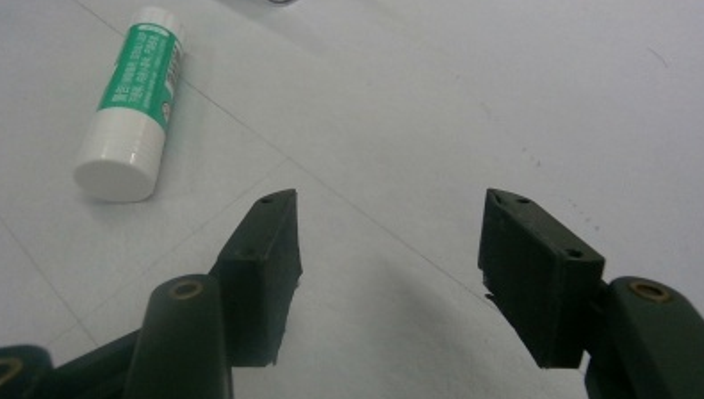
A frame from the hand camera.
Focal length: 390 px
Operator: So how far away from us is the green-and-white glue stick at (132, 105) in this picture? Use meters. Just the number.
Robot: 0.145
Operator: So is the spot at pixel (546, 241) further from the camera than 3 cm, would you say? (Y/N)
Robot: Y
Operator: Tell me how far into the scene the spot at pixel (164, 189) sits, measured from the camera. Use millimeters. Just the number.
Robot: 154
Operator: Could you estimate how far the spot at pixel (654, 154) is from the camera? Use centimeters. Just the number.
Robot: 17.5
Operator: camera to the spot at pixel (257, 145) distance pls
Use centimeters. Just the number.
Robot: 16.9
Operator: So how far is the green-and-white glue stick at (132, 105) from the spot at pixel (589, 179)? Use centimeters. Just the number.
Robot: 18.7
